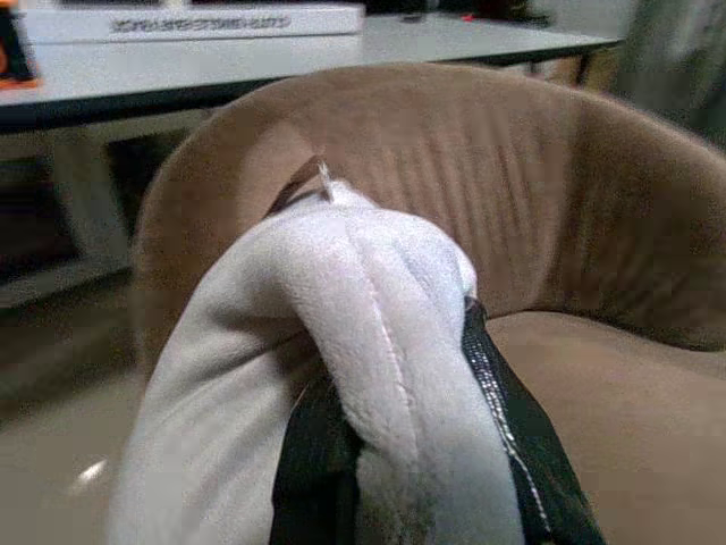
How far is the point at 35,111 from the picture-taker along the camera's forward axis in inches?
19.28

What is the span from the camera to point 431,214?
0.639 metres

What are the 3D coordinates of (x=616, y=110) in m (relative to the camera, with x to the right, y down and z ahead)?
(0.387, -0.246, 0.713)

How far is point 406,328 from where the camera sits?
6.4cm

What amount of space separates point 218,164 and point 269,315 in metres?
0.426

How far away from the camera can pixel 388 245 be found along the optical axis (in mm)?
73

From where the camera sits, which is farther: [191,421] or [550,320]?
[550,320]

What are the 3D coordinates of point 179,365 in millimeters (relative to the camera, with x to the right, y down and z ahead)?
(-49, 25, 120)

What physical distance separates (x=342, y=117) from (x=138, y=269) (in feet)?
1.036

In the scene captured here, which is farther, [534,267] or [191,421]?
[534,267]

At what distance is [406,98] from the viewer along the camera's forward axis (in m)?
0.641

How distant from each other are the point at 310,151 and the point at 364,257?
0.508 metres

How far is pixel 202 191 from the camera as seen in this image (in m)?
0.455

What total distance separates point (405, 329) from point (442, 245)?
22 mm

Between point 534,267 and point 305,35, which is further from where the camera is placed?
point 305,35

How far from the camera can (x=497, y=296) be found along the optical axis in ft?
2.388

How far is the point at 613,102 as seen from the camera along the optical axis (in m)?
0.723

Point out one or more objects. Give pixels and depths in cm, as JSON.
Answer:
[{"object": "white plush pillow", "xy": [374, 330], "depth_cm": 6.4}]
